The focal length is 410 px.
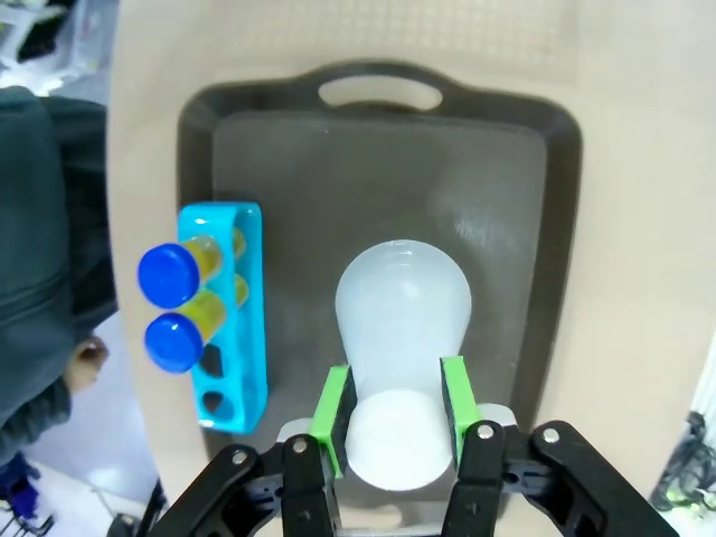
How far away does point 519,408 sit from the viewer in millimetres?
315

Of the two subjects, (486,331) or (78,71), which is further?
(78,71)

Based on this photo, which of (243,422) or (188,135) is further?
(243,422)

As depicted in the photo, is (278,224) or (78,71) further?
(78,71)

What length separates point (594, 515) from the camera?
69 millimetres

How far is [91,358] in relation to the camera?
51.0cm

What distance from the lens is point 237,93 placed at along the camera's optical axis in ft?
0.849

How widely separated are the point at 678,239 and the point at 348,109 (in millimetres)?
303

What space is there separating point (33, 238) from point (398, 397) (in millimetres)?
369

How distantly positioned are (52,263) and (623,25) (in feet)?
1.855

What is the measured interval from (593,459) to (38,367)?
1.522 ft

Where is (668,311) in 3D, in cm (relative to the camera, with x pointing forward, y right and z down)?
(29.9, 28.4, 3.4)

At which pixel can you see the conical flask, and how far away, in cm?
(403,303), 19.1 cm

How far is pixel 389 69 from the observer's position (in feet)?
0.764

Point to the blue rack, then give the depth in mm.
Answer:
[224,392], 277 mm

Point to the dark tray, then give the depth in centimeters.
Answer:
(516, 169), 27.6 centimeters

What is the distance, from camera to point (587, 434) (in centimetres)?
33.8

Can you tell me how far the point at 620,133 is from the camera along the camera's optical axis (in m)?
0.264

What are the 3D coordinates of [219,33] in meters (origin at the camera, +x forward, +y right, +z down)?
(0.266, -0.111, -0.190)

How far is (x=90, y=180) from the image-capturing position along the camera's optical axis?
394 millimetres
